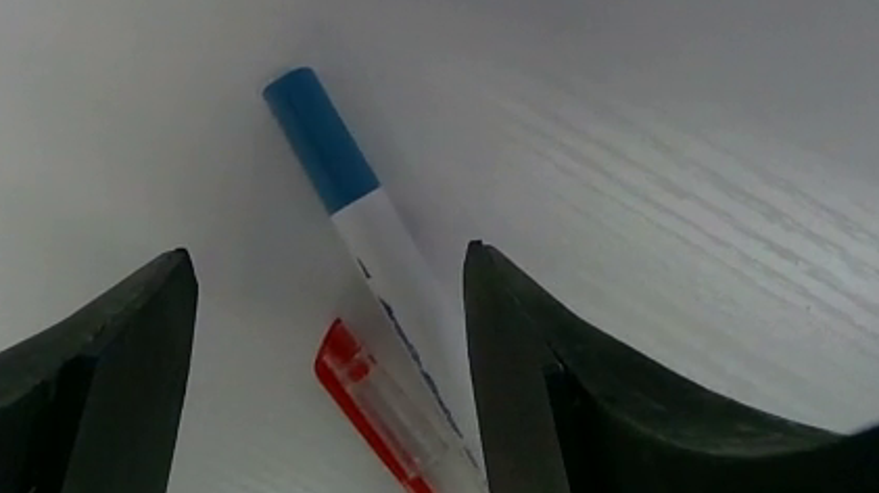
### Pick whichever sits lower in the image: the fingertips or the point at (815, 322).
The point at (815, 322)

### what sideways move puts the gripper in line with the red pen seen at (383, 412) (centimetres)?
Right by 1.1cm

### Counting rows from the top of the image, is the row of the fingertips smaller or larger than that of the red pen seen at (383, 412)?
Smaller

